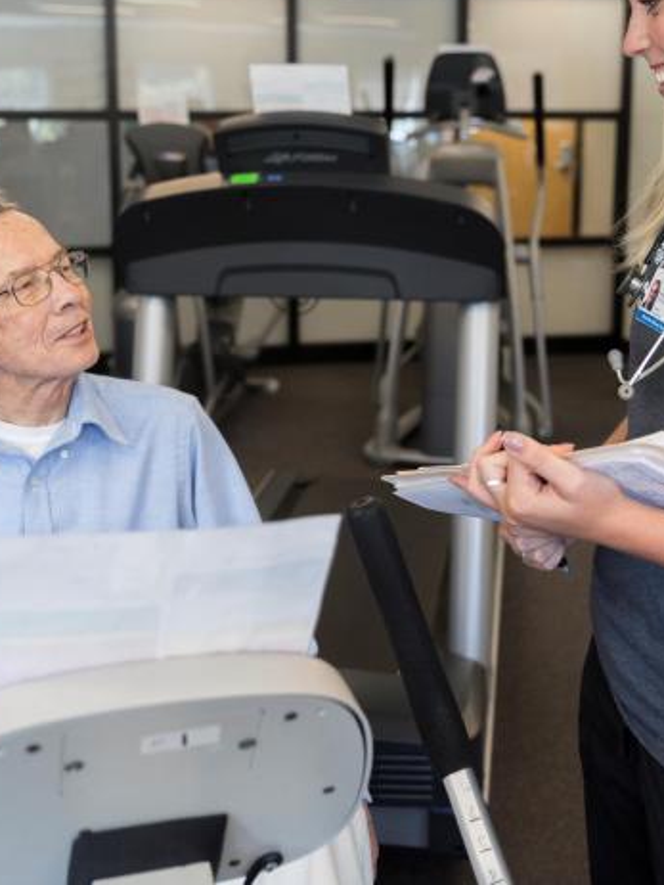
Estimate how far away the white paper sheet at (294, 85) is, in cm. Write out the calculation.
Opposite edges: (249, 89), (351, 89)
Actual size ≈ 24.7 cm
Size in pixels = 351 - 249 = 102 px
Focal length ≈ 1200 px
Distance from the camera = focal length · actual size / size in pixels = 1200 · 24.7 / 102 = 290.6 cm
